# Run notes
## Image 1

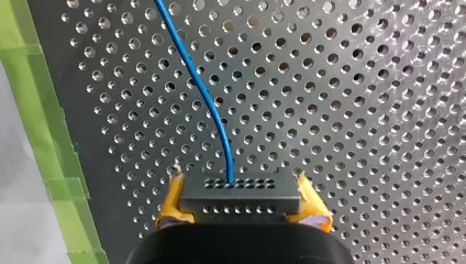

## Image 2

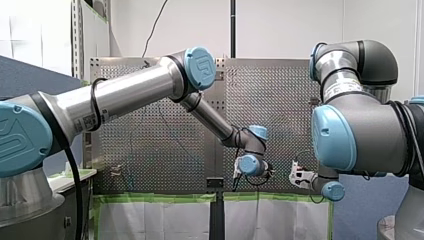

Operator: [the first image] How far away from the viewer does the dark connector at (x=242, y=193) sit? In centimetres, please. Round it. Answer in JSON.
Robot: {"answer_cm": 12}
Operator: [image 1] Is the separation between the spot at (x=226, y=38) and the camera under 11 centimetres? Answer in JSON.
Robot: {"answer": false}
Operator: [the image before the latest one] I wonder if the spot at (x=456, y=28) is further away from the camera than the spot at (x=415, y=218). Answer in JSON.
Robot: {"answer": false}
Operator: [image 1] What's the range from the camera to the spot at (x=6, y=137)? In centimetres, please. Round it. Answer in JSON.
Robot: {"answer_cm": 32}
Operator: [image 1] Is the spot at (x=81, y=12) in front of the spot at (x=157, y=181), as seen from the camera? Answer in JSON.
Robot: {"answer": true}
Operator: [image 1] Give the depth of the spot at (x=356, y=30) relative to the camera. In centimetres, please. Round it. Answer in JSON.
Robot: {"answer_cm": 27}
